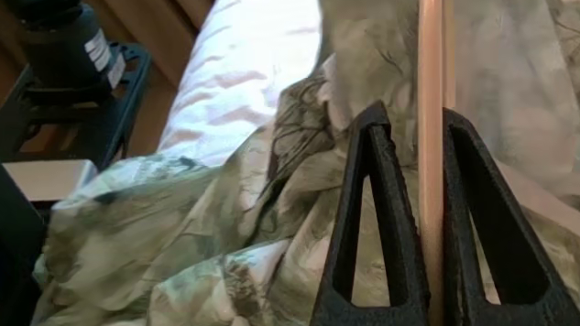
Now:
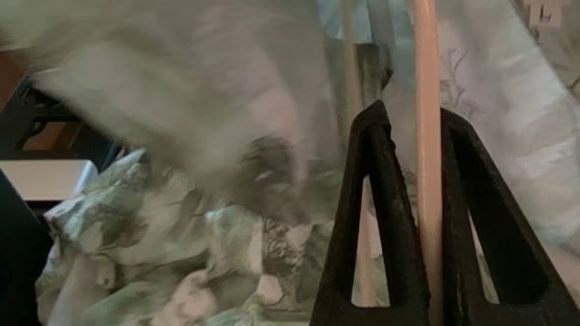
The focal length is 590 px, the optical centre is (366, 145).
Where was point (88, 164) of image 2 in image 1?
[87, 163]
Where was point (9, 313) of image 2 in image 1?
[17, 311]
